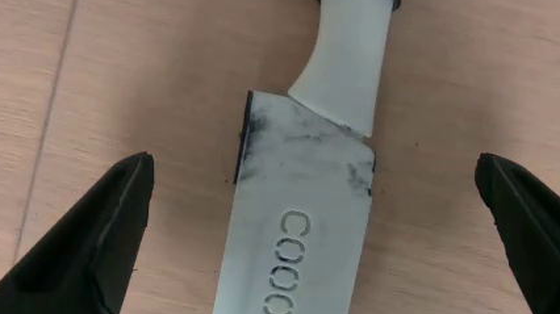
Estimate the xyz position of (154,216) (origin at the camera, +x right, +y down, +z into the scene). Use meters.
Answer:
(-0.046, 0.022, 0.157)

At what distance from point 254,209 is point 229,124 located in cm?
3.8

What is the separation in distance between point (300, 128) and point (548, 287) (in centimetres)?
8.1

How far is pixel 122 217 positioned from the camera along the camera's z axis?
0.110 metres

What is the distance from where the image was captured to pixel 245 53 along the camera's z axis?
0.163m

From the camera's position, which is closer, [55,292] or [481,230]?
[55,292]

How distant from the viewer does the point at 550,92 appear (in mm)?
163

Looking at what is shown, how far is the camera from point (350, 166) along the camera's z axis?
14.2 cm

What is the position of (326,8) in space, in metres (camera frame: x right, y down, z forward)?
(0.016, -0.050, 0.148)

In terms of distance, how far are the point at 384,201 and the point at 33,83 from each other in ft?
0.449

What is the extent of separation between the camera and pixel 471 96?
163mm

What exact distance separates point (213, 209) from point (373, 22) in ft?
0.281

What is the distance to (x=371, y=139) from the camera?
16.0 centimetres

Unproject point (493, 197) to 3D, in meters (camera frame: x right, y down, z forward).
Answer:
(0.063, 0.012, 0.125)

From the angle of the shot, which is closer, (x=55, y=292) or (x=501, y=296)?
(x=55, y=292)

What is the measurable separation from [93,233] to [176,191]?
5.9cm

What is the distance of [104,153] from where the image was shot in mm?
159

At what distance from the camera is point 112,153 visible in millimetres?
159

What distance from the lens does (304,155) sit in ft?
0.461

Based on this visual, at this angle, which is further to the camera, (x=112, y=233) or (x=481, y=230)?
(x=481, y=230)

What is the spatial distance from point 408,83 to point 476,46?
0.100 ft
